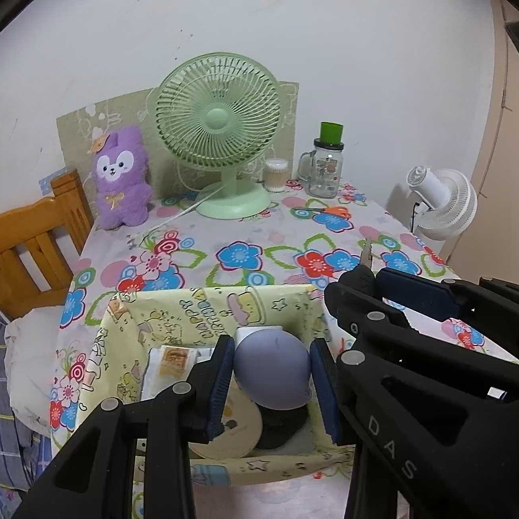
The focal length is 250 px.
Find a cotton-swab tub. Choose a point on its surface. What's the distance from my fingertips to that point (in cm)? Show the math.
Where the fingertips would meet: at (269, 343), depth ≈ 13.1 cm
Cotton-swab tub: at (276, 176), depth ≈ 56.1 cm
Forward = object depth − fingertip depth = 56.1 − 13.1 = 43.0 cm
Right of the fingertips ≈ 1.7 cm
Down from the fingertips ≈ -28.5 cm
Straight-line distance = √(forward² + right² + down²) = √(43.0² + 1.7² + (-28.5)²) = 51.6 cm
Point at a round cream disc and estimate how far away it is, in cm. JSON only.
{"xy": [233, 433], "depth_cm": 17.9}
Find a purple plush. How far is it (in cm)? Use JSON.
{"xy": [121, 176], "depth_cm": 39.9}
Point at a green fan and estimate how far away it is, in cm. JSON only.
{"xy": [219, 132], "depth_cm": 32.4}
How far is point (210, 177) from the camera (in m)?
0.57
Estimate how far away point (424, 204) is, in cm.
70.6
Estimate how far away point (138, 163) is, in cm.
41.3
